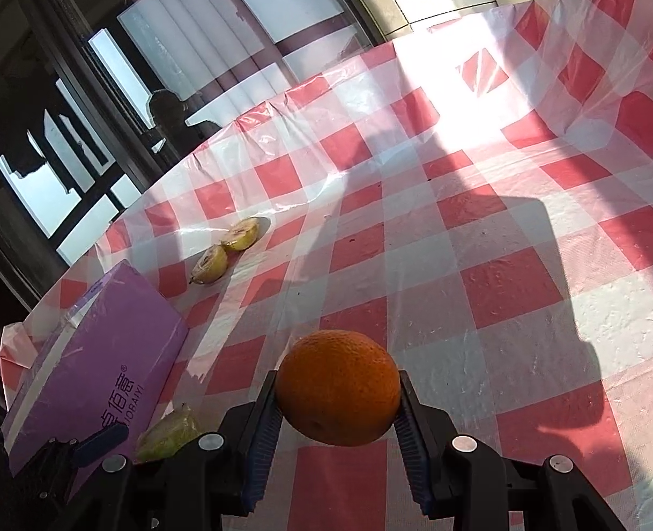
Input: Compute the norm of the vector from point [576, 175] to point [505, 101]. Measure in centimetres.
Output: 17 centimetres
Input: So how far away from us is point [487, 439] in this picture? Measure in centimetres.
Output: 12 centimetres
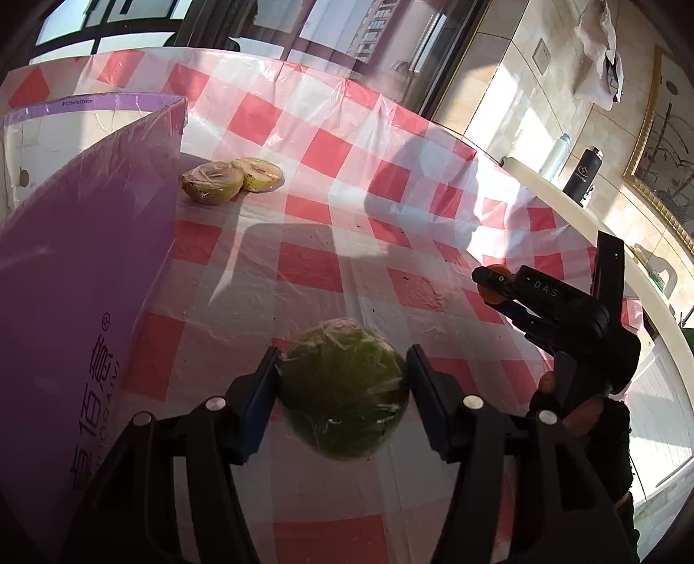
Input: Compute the norm of the vector from point [136, 336] to point [402, 111]. Measure in centimetres.
Output: 40 centimetres
Input: So how far away from us is point [402, 111] in this picture? Measure in centimetres.
Output: 32 centimetres
